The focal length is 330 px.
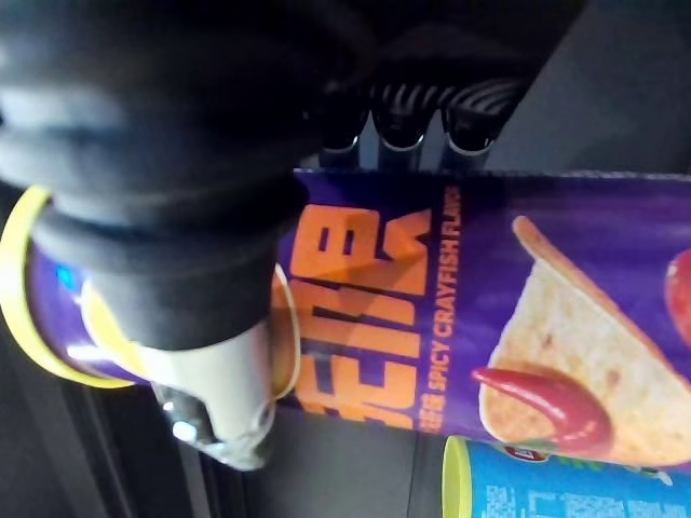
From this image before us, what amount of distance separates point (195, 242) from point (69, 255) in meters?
0.020

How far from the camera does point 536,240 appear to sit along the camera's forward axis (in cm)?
7.7

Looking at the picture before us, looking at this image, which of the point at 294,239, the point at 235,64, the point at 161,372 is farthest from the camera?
the point at 294,239

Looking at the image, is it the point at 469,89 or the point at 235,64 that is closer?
the point at 235,64

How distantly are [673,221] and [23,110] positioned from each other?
4.72 inches

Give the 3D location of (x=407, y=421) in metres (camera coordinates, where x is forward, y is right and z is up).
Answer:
(0.088, 0.019, -0.041)

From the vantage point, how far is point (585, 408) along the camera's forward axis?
0.077m

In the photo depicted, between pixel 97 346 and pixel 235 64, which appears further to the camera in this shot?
pixel 97 346

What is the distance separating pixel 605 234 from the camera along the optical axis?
7.5 cm

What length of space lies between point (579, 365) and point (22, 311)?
15.1 centimetres

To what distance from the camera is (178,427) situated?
0.072 metres

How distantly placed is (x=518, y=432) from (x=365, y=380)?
41mm

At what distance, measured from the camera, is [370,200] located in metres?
0.085

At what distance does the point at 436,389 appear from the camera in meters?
0.083

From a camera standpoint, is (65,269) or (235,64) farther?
(65,269)

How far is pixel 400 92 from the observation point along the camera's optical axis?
78 millimetres

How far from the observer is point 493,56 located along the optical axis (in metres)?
0.063

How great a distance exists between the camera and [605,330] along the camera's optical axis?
0.074 m

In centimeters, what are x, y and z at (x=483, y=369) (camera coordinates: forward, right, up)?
(8.0, 3.6, -2.4)

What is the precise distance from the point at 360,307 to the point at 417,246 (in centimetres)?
2.1

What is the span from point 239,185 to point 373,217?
0.043m

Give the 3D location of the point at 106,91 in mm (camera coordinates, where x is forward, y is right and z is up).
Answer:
(37, -26, 21)

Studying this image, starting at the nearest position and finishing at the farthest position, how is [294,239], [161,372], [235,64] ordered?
[235,64]
[161,372]
[294,239]
